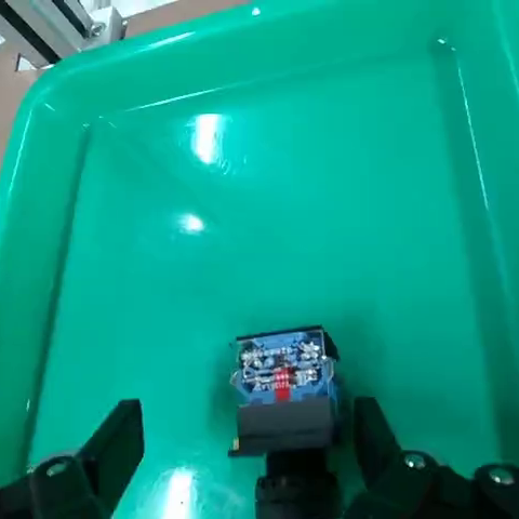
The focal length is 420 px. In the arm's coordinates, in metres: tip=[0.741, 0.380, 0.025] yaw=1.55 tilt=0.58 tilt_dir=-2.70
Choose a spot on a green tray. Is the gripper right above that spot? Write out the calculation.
Green tray: at (252, 249)
Spot straight below the gripper: (252, 408)
Offset right in the image ≈ -0.005 m
Offset up in the image ≈ 0.071 m
Image right, in the arm's axes = (cos(yaw), sin(yaw)) = (cos(1.55), sin(1.55)) = (0.021, 1.000)
Image up, in the arm's axes = (-sin(yaw), cos(yaw)) = (-1.000, 0.021)
Move = offset right · image right + offset up · image up = -0.005 · (0.021, 1.000) + 0.071 · (-1.000, 0.021) = (-0.071, -0.004) m
Goal = tip + move = (0.741, 0.380) + (-0.071, -0.004) = (0.670, 0.376) m
Distance to move = √((-0.071)² + (-0.004)²) = 0.071 m
Lined up (within 0.02 m)? 0.071 ≥ 0.02, so no
